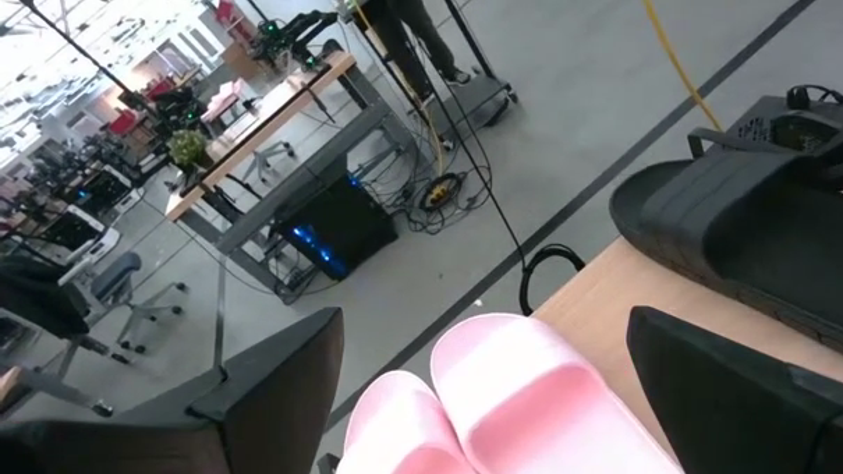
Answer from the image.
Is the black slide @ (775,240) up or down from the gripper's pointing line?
For pointing at the black slide @ (775,240), the required vertical shift in the gripper frame is down.
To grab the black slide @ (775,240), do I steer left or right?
My answer: right.
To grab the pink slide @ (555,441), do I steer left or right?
My answer: right.
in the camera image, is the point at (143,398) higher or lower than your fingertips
The point at (143,398) is lower in the camera image.
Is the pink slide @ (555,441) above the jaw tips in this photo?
No.
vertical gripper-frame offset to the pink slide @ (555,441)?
Roughly 14.3 cm down.
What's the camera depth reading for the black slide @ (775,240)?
Around 27.8 cm.
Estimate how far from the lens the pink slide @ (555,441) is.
The pink slide @ (555,441) sits about 26.9 cm away.
